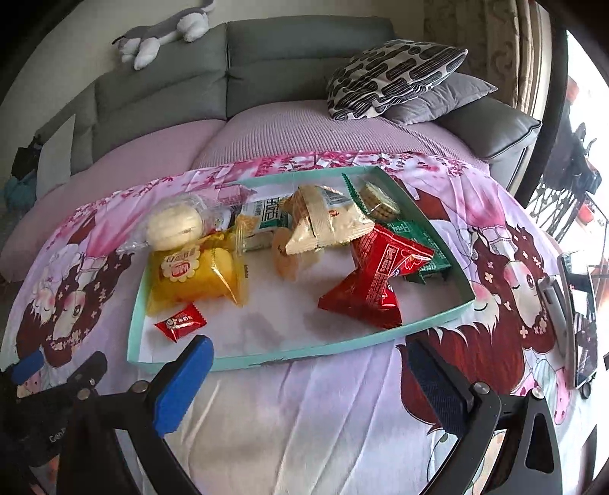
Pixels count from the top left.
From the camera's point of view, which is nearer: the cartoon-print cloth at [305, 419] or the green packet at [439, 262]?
cartoon-print cloth
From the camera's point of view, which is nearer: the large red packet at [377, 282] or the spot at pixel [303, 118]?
large red packet at [377, 282]
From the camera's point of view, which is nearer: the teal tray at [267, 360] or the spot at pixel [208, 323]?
teal tray at [267, 360]
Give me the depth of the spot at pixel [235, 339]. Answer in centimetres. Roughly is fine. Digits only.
18
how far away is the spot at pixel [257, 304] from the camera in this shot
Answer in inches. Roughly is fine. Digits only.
8
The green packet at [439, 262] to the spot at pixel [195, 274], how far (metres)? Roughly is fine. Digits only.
0.21
